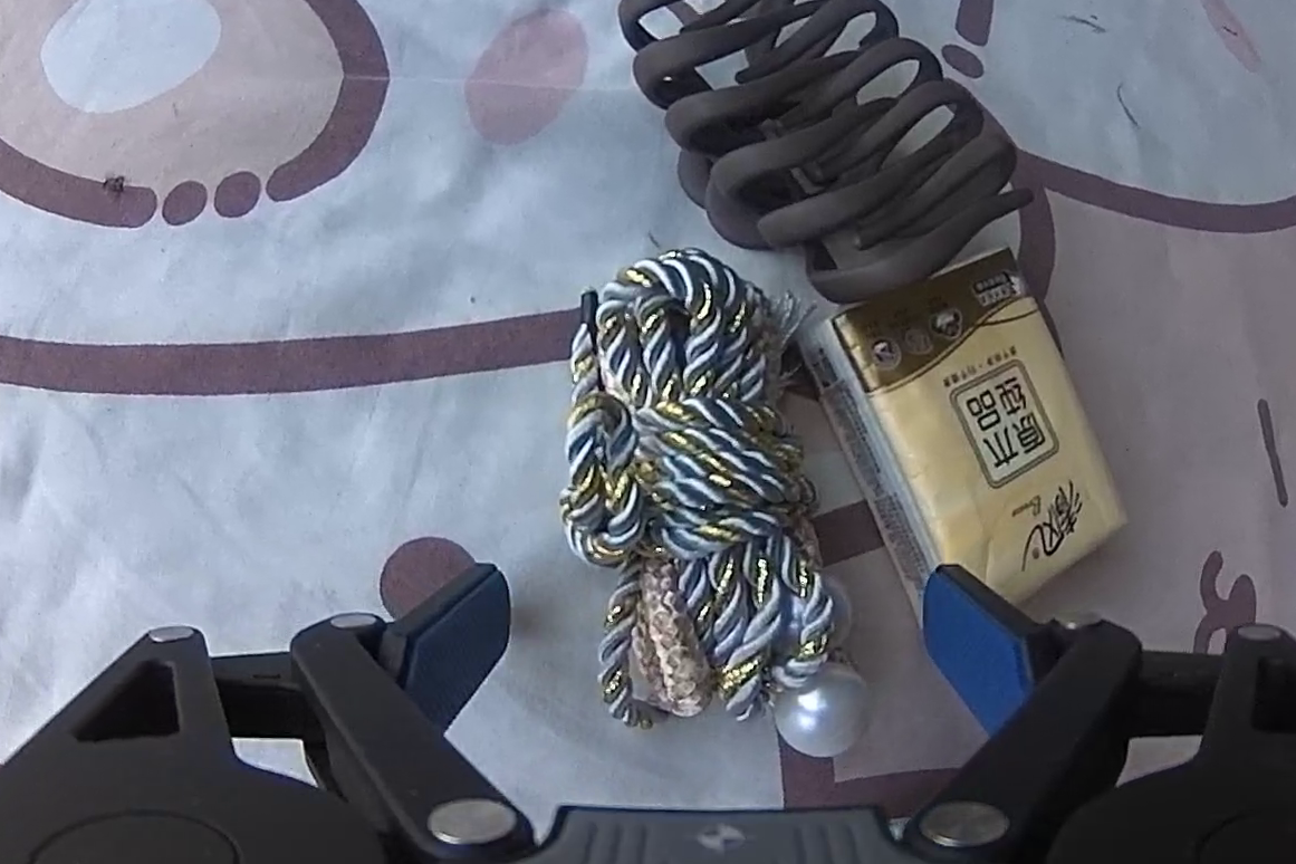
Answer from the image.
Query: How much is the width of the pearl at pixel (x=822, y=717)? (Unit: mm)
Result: approximately 19 mm
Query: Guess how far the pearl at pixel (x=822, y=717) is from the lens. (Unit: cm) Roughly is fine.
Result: approximately 15 cm
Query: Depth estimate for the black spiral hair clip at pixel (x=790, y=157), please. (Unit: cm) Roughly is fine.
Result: approximately 16 cm
